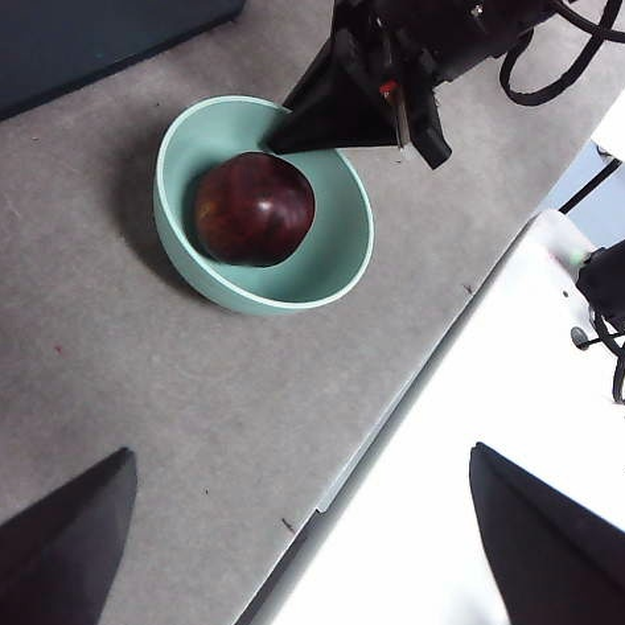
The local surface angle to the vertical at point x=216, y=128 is 16°.
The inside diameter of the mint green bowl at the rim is 11.3 centimeters.
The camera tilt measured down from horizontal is 53°.
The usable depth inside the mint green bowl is 5.0 centimeters.
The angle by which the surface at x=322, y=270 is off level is 60°.
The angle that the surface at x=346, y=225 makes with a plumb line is 24°.
